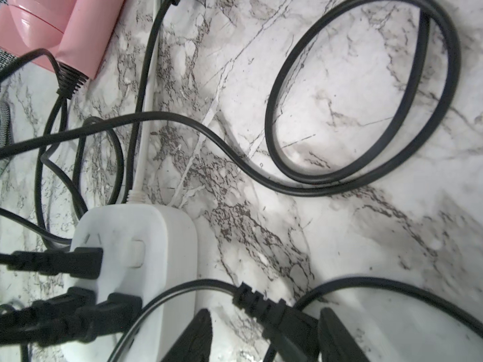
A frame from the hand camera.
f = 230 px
(1) Which side should I shove the crowded block @ (x=133, y=280) from, right or left, so it slides out of the frame across the closer side edge?
Solution: right
(2) A person stands opposite the camera, facing it. Is 'reach right from the crowded block @ (x=133, y=280)' the right advice for getting the loose plug @ (x=286, y=335)?
Solution: no
